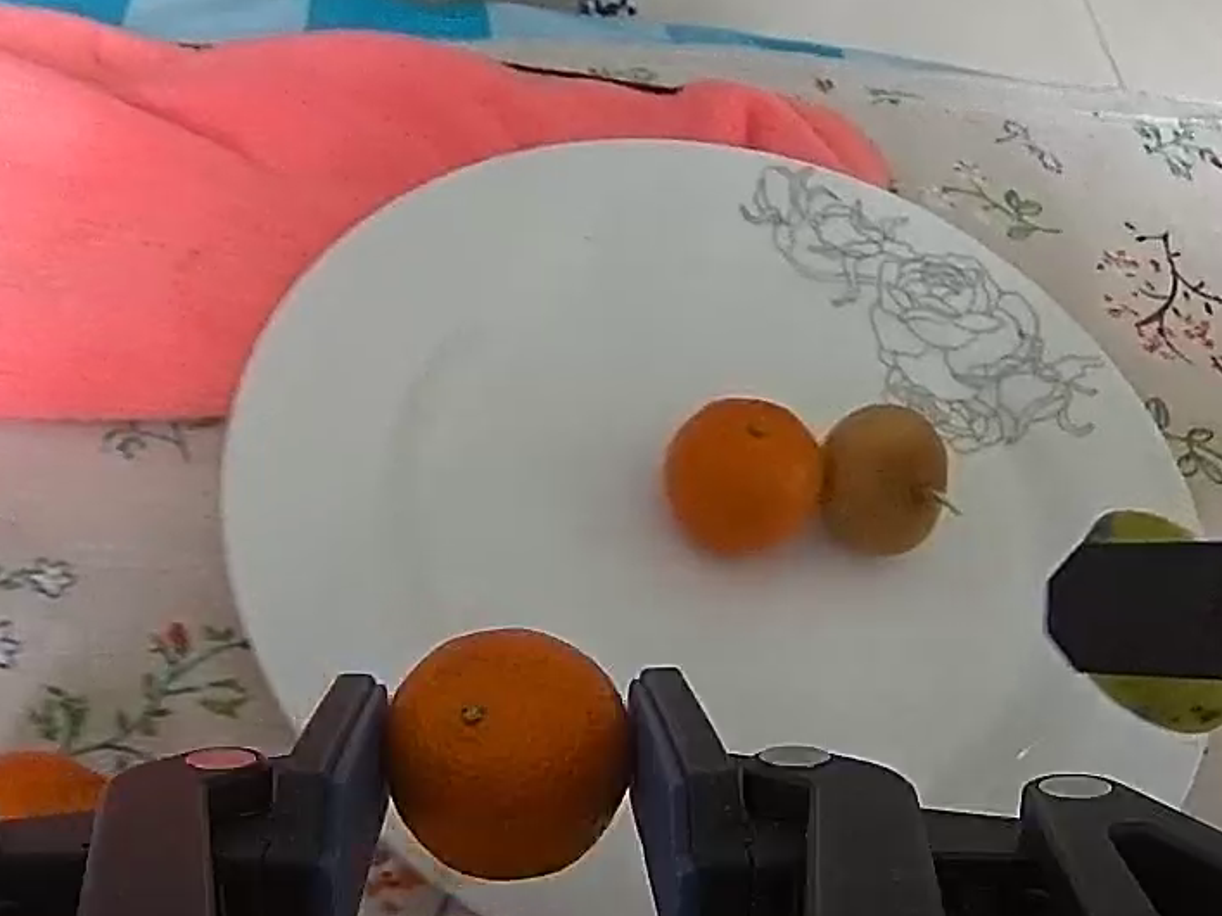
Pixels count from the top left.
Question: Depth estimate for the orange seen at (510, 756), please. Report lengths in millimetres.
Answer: 140

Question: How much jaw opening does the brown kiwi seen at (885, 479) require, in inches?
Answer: 1.0

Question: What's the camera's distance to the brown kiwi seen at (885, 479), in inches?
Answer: 9.6

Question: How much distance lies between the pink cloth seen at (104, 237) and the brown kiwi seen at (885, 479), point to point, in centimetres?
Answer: 16.7

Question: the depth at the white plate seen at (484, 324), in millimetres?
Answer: 278

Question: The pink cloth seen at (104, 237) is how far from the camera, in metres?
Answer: 0.262

